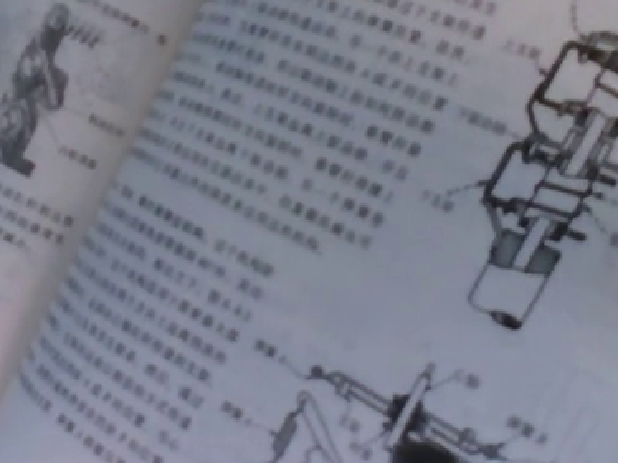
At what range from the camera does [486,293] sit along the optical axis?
0.182 meters

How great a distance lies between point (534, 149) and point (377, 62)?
3.9 centimetres

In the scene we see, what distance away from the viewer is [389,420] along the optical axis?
0.603ft

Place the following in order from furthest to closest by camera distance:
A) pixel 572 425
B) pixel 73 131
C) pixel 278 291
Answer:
pixel 73 131 → pixel 278 291 → pixel 572 425

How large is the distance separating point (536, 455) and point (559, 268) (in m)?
0.032

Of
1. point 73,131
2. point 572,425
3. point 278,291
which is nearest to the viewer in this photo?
point 572,425

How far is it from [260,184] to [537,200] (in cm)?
5.8

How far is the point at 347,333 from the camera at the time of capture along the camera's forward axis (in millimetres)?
191

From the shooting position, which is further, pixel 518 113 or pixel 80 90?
pixel 80 90

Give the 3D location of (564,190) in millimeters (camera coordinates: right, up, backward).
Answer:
(45, 7, -181)

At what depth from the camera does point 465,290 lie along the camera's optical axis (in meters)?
0.184

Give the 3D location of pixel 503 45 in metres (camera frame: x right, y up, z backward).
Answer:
(0.036, 0.035, -0.193)

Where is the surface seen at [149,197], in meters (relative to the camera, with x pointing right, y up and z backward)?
(-0.037, 0.008, -0.228)

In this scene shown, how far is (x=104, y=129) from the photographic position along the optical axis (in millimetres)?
242

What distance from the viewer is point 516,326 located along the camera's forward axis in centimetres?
17.8

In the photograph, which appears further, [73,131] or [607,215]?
[73,131]

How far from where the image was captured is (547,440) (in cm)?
17.1

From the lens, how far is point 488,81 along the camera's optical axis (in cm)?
19.2

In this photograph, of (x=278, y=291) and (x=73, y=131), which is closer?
(x=278, y=291)

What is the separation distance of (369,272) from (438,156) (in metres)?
0.026

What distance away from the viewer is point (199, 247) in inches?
8.44

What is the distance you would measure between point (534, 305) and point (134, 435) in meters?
0.088

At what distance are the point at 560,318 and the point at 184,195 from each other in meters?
0.087
